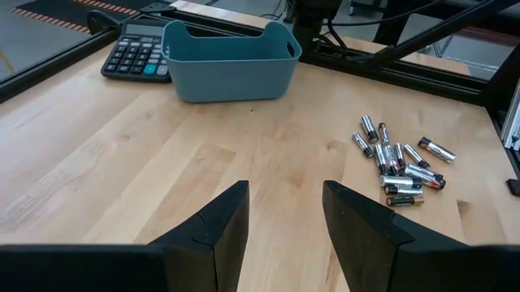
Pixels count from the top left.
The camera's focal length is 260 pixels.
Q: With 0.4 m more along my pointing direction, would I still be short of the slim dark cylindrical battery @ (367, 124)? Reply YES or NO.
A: NO
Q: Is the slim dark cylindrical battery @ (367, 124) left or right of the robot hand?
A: right
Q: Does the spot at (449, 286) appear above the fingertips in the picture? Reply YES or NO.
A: NO
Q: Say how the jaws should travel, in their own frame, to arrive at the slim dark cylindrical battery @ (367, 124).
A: 0.149 m to the right, 0.046 m down, 0.292 m forward
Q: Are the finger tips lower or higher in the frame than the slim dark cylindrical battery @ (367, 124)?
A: lower
